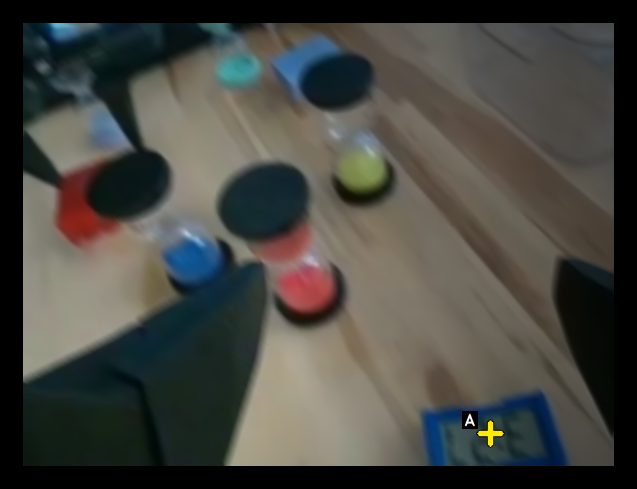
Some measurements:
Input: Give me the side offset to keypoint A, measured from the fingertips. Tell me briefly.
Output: 0.045m right, roughly.
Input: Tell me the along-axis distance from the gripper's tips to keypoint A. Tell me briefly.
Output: Close to 0.085m.
